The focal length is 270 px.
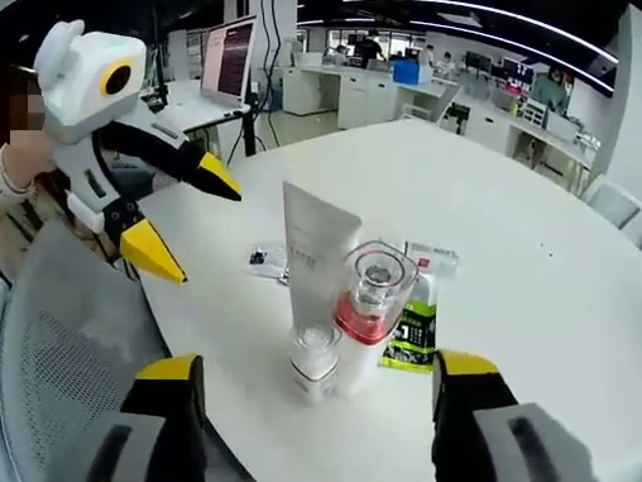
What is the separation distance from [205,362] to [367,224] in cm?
32.2

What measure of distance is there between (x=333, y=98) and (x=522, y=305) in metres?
3.811

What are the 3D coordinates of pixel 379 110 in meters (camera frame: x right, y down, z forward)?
(0.608, -1.340, 2.471)

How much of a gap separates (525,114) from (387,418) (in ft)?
9.827

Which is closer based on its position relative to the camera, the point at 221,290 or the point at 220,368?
the point at 220,368

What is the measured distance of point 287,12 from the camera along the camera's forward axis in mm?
3076

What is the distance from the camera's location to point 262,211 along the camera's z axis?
0.462 m

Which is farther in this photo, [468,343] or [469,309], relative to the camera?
[469,309]

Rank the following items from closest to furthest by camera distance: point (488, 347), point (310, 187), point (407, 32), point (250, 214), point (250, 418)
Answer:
1. point (250, 418)
2. point (488, 347)
3. point (250, 214)
4. point (310, 187)
5. point (407, 32)

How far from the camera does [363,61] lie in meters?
3.613

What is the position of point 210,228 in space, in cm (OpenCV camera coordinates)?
(-18.6, -2.1, 42.2)

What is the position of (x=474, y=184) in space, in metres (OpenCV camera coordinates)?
(0.394, -0.145, 0.592)

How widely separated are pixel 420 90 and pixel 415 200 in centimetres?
217.2

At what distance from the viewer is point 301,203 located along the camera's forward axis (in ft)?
0.524

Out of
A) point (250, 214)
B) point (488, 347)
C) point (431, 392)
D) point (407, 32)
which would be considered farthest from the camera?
point (407, 32)

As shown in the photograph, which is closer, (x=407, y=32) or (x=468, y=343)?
(x=468, y=343)

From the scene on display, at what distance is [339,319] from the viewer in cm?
16.2

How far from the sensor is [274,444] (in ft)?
0.621

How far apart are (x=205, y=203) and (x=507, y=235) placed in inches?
23.53

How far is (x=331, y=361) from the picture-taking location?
0.163 m

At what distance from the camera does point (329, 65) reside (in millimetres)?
3334

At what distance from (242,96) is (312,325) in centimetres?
57.4

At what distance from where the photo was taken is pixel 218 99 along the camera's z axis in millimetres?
636
